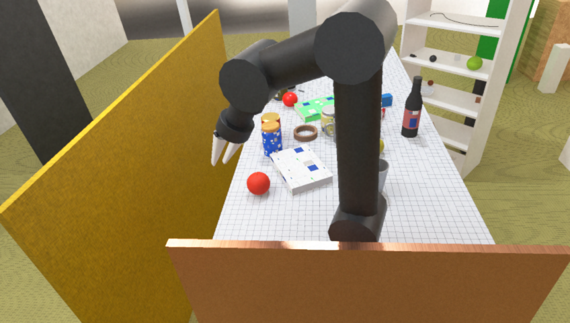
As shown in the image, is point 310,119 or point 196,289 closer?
point 196,289

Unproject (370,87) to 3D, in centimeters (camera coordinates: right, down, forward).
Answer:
(13.7, -11.9, 54.8)

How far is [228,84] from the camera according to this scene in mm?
647

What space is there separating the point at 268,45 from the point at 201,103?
1.23 metres

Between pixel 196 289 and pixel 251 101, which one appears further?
pixel 196 289

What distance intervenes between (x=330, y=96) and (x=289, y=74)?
3.316ft

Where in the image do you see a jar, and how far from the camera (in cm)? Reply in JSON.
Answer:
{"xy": [271, 137], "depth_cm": 120.3}

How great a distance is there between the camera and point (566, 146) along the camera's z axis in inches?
89.86

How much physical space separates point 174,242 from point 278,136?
605 millimetres

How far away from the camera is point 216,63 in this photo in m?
2.06

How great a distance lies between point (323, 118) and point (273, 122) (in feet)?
0.70

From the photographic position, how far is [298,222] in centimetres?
98.8

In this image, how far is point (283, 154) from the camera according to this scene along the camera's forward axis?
48.03 inches

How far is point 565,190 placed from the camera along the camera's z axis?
83.52 inches

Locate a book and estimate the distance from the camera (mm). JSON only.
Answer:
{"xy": [300, 169], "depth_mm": 1141}

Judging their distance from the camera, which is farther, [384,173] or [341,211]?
[384,173]

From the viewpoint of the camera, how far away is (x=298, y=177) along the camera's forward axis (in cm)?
110.5

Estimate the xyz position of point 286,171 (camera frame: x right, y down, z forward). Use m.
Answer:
(0.003, 0.035, 1.136)

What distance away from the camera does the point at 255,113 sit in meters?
0.70

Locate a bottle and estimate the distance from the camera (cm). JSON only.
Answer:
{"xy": [413, 110], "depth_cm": 122.7}
